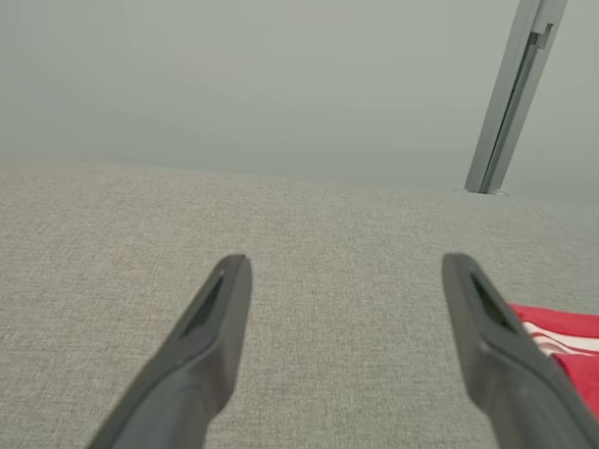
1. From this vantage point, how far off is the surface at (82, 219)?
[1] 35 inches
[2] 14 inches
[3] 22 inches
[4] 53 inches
2
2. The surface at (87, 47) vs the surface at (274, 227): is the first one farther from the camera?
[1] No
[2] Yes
2
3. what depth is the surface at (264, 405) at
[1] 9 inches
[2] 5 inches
1
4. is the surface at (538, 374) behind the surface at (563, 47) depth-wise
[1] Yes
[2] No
2
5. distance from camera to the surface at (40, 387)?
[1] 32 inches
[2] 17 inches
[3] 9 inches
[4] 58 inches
3
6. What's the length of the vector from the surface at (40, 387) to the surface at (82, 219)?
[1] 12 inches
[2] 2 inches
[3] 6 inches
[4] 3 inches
3
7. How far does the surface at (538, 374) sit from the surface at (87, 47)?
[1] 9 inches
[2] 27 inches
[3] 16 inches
2
